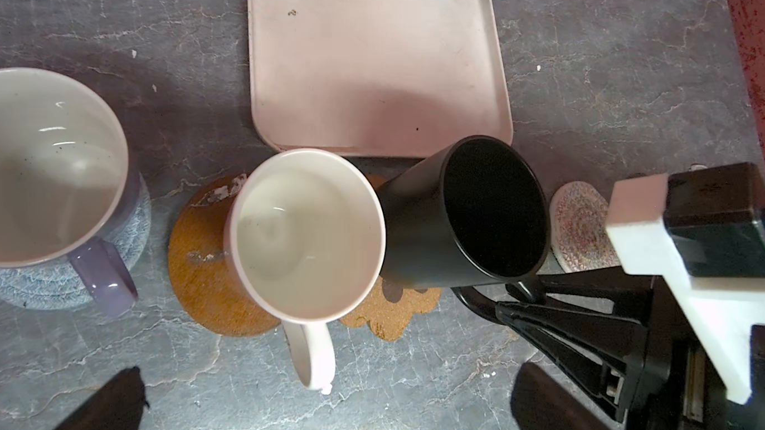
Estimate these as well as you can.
[request] Please check if the fingers are aligned to the white mug seen at [307, 240] within 40 mm. Answer yes or no.
[reply] no
[request] Do I correct left or right to get aligned with the black mug seen at [480, 206]?
[reply] right
[request] How far is the fingertip position from the amber disc coaster seen at [203, 280], in mm?
[reply] 190 mm
[request] How far am I from the paw coaster seen at [398, 312], measured at the fingertips, in mm?
[reply] 232 mm
[request] From the fingertips, how far forward (along the gripper axis) is the black mug seen at [480, 206], in mm?
[reply] 169 mm
